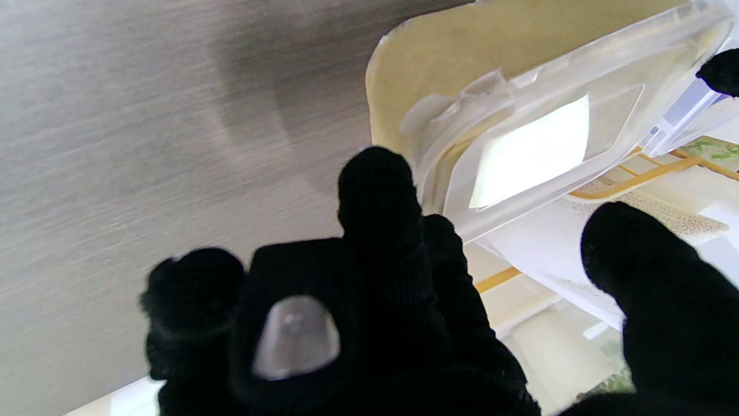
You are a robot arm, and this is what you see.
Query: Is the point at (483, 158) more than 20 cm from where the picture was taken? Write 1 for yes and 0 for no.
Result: 0
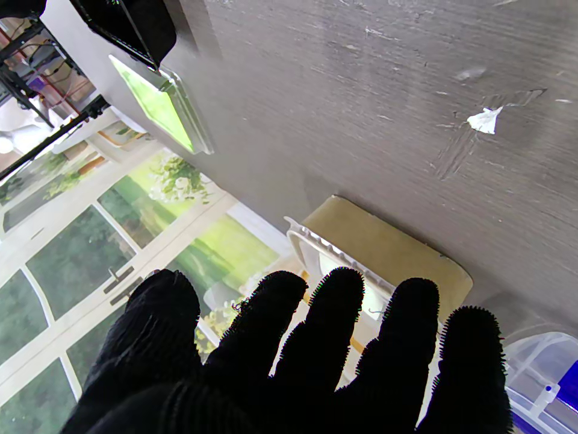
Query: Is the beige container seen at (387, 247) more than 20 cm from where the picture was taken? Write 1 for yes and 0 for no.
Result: 1
